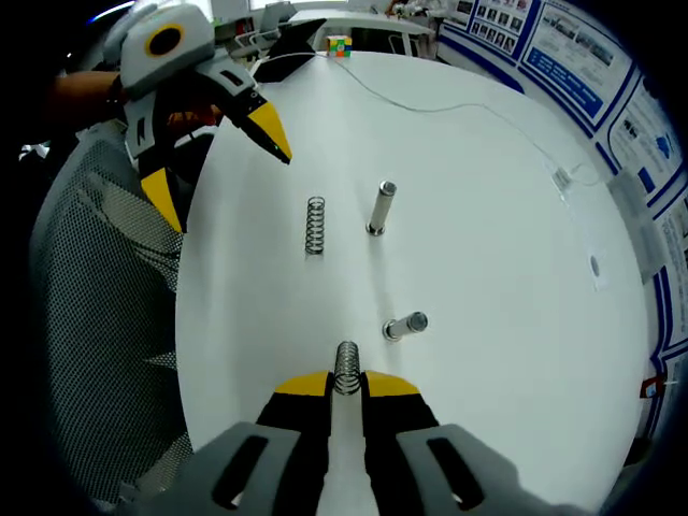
depth from camera for the point at (479, 258)
Reply in plain English.
Answer:
The z-distance from the camera to the point at (479, 258) is 19.7 cm.
depth from camera for the point at (388, 371)
Reply in plain English.
Answer:
The z-distance from the camera to the point at (388, 371) is 15.7 cm.
depth from camera for the point at (326, 215)
Reply in plain English.
Answer:
The z-distance from the camera to the point at (326, 215) is 20.4 cm.
depth from camera for the point at (234, 386)
Reply in plain English.
Answer:
The z-distance from the camera to the point at (234, 386) is 14.5 cm.
